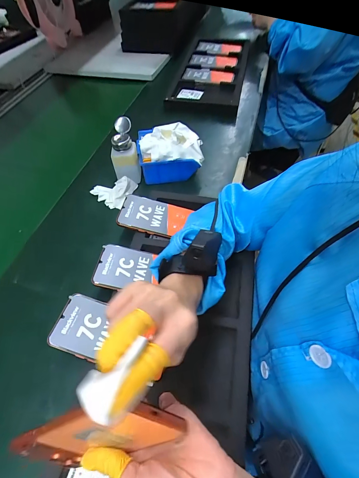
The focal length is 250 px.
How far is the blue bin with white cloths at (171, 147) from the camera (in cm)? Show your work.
Edges: (139, 157), (201, 144)
Real size ≈ 14.7 cm
Size in the image = √((201 - 139)² + (157 - 144)²) = 63 px
Depth = focal length × real size / size in the image = 250 × 14.7 / 63 = 58.3 cm
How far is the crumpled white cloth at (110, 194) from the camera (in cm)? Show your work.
Edges: (128, 177), (106, 206)
Real size ≈ 8.2 cm
Size in the image = √((128 - 106)² + (206 - 177)²) = 36 px
Depth = focal length × real size / size in the image = 250 × 8.2 / 36 = 56.9 cm
